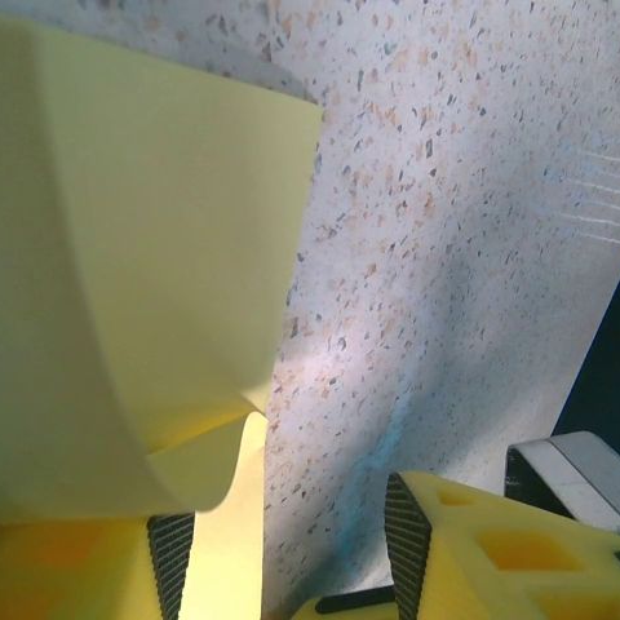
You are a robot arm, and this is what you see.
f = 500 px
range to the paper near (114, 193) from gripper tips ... 6 centimeters
